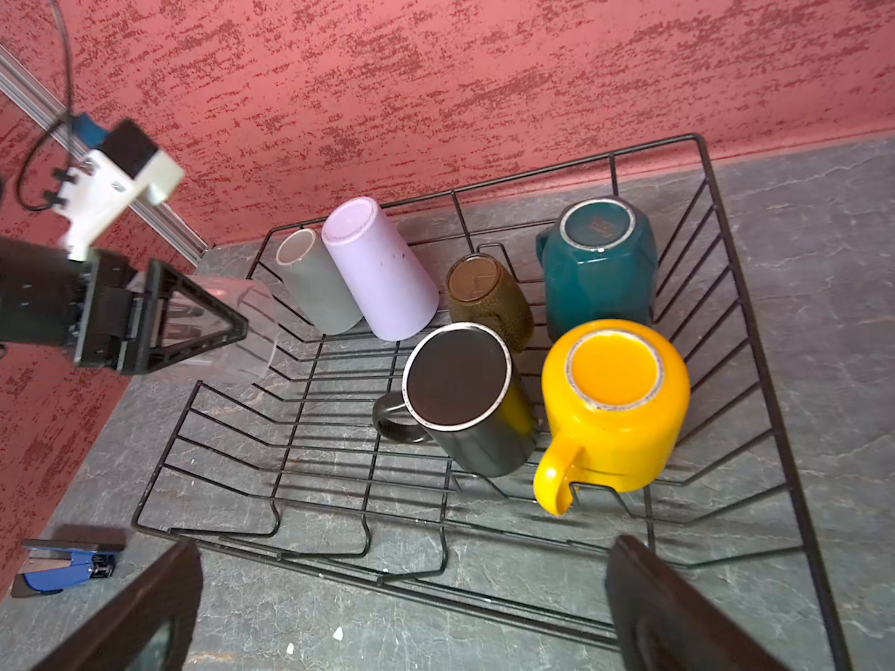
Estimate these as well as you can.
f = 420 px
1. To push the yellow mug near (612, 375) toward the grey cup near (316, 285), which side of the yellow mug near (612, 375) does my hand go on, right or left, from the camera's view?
right
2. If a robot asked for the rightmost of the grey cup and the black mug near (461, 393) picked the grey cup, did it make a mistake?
yes
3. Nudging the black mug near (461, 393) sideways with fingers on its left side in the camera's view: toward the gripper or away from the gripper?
away from the gripper
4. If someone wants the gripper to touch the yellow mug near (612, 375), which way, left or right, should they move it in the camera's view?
right
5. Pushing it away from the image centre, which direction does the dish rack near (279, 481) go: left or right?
left
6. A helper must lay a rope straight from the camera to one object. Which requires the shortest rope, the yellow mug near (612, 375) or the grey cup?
the yellow mug
